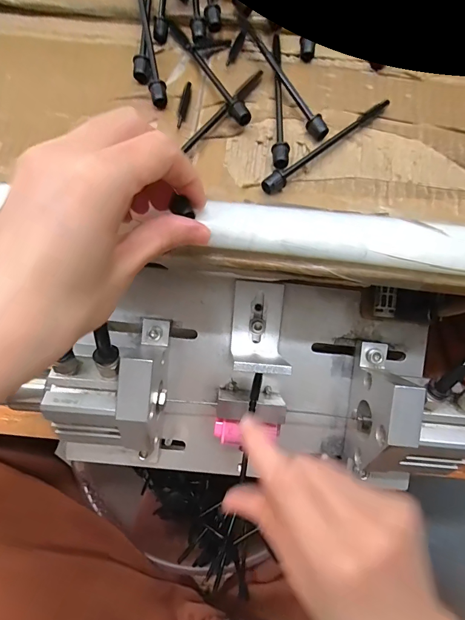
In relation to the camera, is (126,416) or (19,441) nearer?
(126,416)

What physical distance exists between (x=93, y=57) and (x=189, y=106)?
0.265ft

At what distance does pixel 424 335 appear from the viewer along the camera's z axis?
0.280m

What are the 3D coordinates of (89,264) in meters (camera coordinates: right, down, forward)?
(-0.052, -0.017, 0.128)

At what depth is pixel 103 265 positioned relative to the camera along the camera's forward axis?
0.134 m

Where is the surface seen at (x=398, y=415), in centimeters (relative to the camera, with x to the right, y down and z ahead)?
(10.2, 6.4, 21.3)

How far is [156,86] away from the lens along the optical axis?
0.215 meters

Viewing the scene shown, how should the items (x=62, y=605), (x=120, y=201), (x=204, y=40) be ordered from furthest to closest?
(x=62, y=605) → (x=204, y=40) → (x=120, y=201)

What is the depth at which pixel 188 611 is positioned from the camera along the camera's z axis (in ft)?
1.088

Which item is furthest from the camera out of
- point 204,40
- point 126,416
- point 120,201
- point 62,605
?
point 62,605

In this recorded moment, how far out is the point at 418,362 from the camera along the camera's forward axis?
0.922 ft

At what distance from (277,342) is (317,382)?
47mm

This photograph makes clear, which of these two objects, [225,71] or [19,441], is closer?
[225,71]

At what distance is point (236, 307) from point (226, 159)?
0.352 feet

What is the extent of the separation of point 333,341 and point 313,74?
0.619ft

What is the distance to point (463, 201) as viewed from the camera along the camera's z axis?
0.206 m

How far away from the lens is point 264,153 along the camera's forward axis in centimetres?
21.6

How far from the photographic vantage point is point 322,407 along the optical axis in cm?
28.2

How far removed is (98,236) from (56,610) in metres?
0.430

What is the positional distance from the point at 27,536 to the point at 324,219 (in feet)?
1.467

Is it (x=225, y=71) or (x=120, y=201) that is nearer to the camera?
(x=120, y=201)

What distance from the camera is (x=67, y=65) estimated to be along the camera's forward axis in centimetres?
23.6

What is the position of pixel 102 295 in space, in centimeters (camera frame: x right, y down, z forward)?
(-5.3, -0.6, 14.0)
